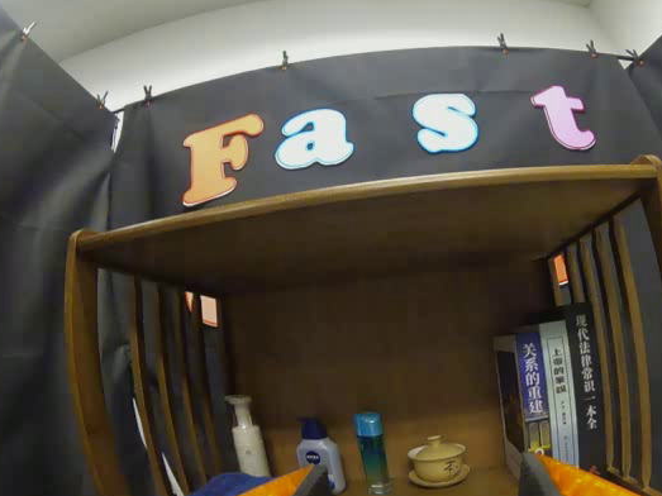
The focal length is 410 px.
the lidded tea bowl z distance from camera: 47.4 centimetres
depth to the teal bottle: 51.0 centimetres
d(the spot at pixel (603, 132), the spot at pixel (420, 213)): 120.1 centimetres
the spot at pixel (410, 37)-the spot at pixel (241, 341) closer to camera: the spot at pixel (241, 341)
white pump bottle in view: yes
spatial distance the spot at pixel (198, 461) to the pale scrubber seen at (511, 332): not found
